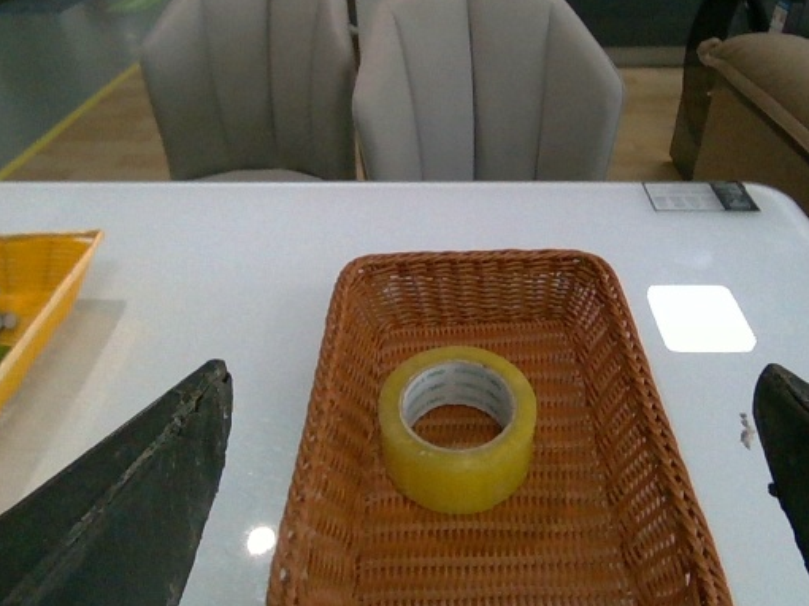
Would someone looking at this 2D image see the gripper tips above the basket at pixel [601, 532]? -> Yes.
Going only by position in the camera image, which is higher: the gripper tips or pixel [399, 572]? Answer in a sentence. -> The gripper tips are higher in the camera image.
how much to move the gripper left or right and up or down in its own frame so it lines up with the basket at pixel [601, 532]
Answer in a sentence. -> Shift 99 mm right and 310 mm down.
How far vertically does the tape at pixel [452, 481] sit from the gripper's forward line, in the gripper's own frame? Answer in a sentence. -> Shift 270 mm down to line up.
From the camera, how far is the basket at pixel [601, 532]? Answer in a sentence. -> I'd say 420 mm.
